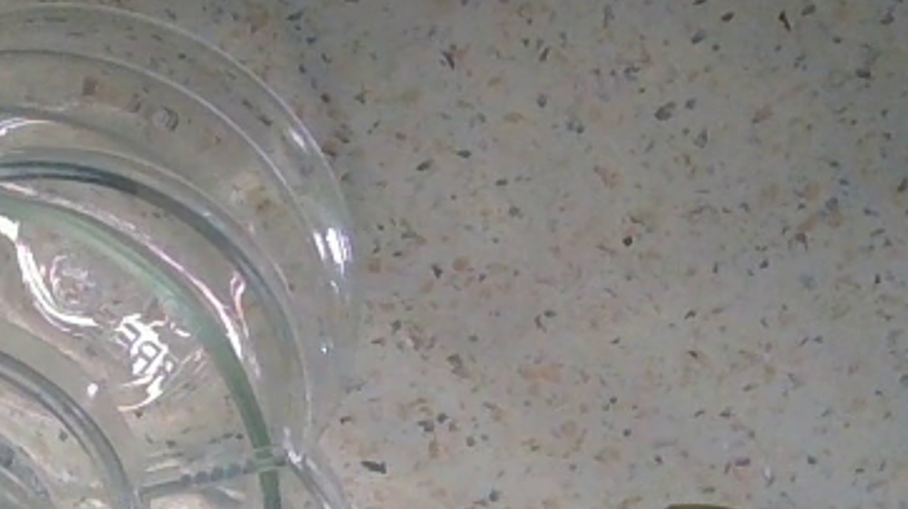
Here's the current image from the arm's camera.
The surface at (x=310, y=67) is 0 cm above the counter.
